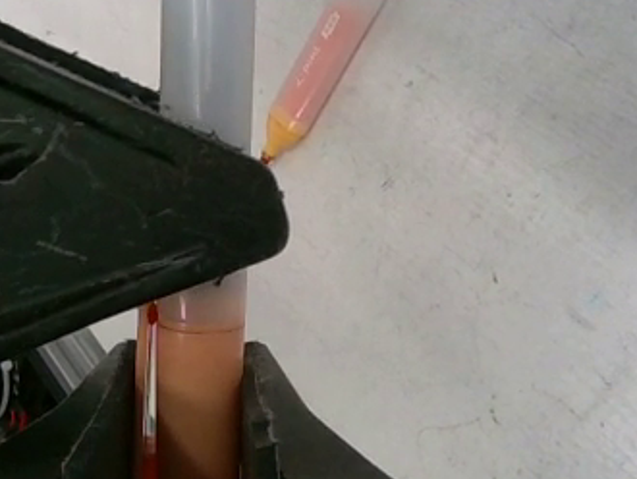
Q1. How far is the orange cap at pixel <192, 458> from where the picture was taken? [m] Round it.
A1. 0.12 m.

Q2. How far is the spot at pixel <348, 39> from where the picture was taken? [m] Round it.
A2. 0.36 m.

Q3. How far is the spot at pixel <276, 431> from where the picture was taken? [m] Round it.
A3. 0.10 m.

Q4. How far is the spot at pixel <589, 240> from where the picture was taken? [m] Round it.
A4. 0.30 m.

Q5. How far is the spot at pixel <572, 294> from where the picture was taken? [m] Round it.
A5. 0.30 m.

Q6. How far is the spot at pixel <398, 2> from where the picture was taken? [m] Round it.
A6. 0.35 m.

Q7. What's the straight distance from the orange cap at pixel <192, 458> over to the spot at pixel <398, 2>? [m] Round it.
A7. 0.28 m.

